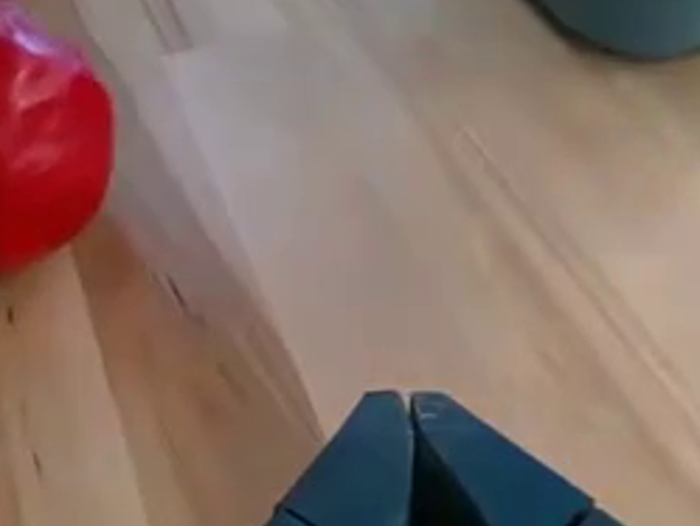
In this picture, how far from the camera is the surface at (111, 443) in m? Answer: 0.208 m.
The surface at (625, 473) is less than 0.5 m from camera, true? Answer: Yep.
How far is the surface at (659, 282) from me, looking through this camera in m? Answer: 0.244 m.
